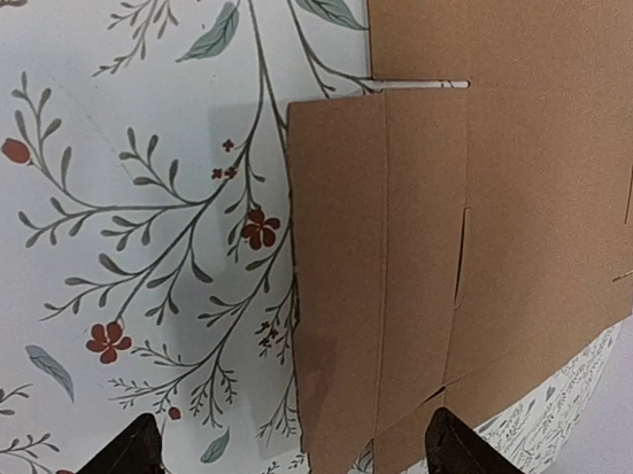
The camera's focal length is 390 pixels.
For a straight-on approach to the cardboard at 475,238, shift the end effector 10.0 cm to the right and 0.2 cm up.
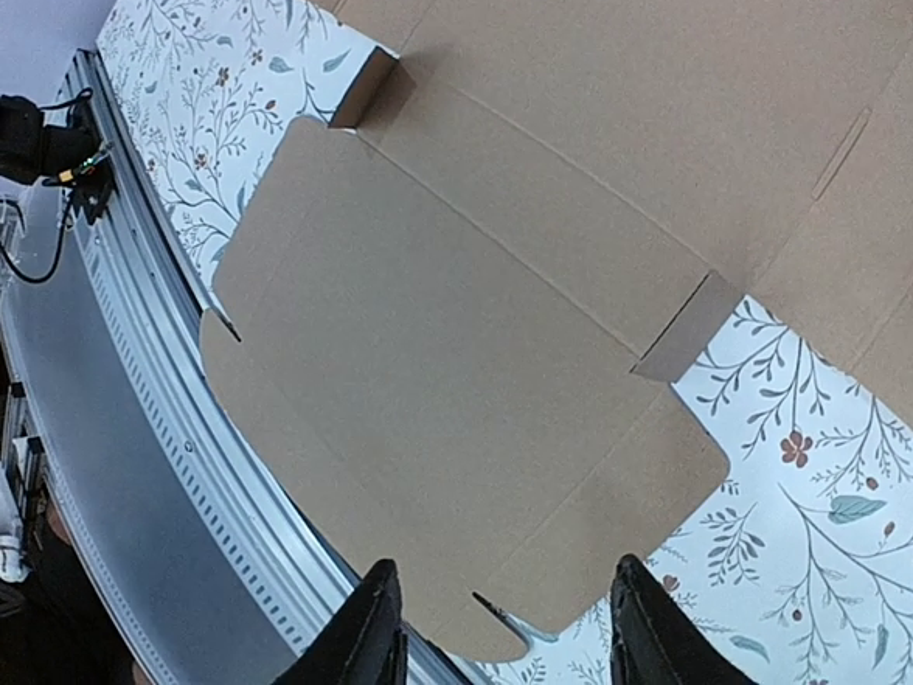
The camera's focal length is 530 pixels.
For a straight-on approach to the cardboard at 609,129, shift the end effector 5.9 cm to the right and 6.2 cm up.
